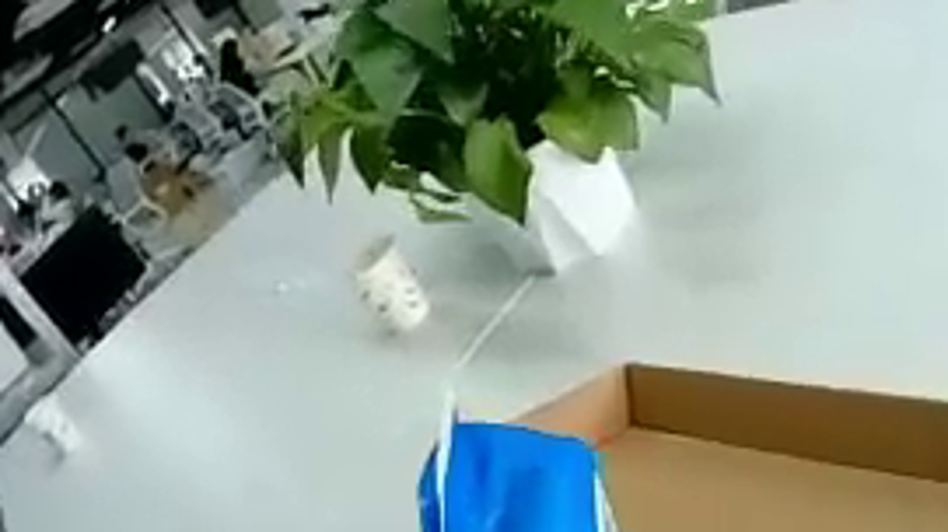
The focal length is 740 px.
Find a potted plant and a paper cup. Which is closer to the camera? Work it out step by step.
Potted plant: pixel (491, 78), depth ≈ 56.2 cm
Paper cup: pixel (390, 285), depth ≈ 73.2 cm
Compare the depths: 56.2 < 73.2
Answer: potted plant
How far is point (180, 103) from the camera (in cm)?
583.8
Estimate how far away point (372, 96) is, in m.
0.51
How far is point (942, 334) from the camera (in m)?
0.37
